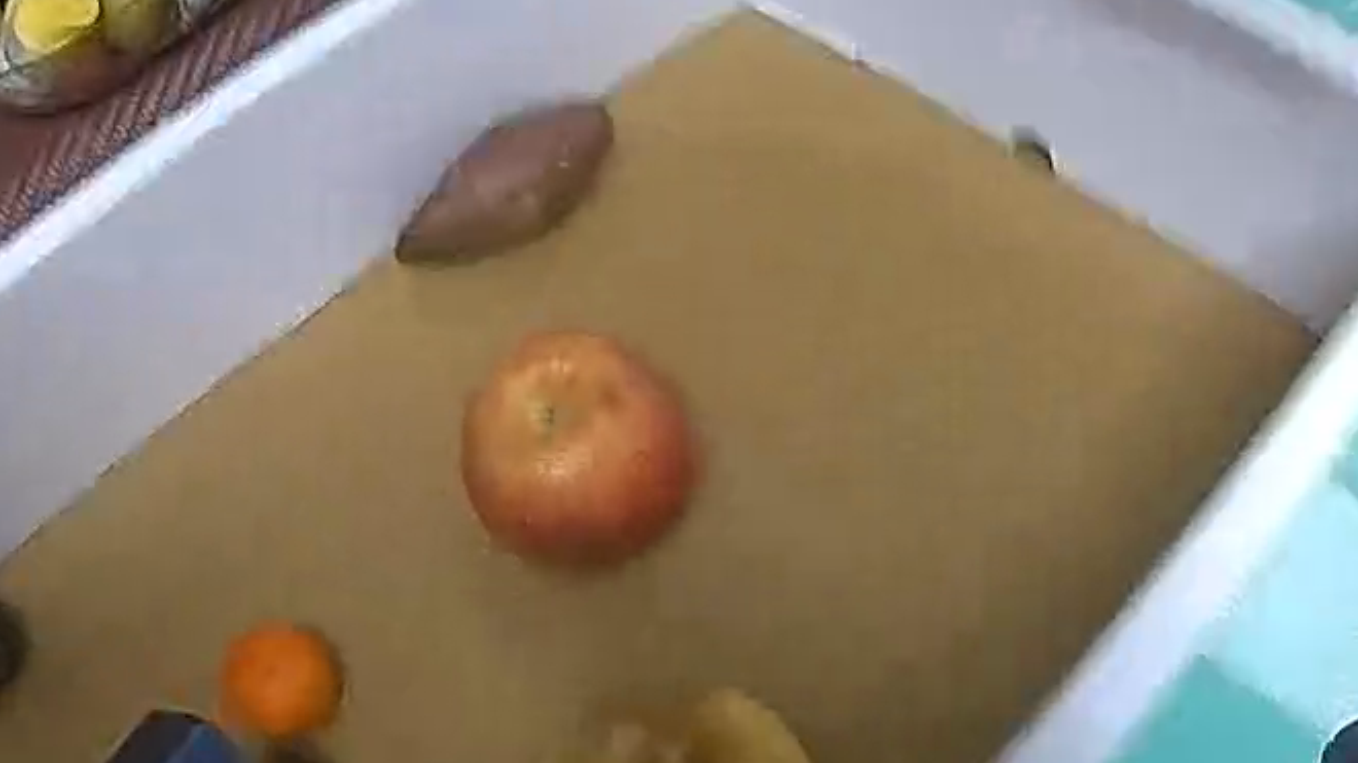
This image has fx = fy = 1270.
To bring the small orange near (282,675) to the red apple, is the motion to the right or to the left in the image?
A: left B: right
B
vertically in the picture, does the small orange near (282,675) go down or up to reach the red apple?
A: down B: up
B
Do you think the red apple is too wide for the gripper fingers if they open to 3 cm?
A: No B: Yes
B
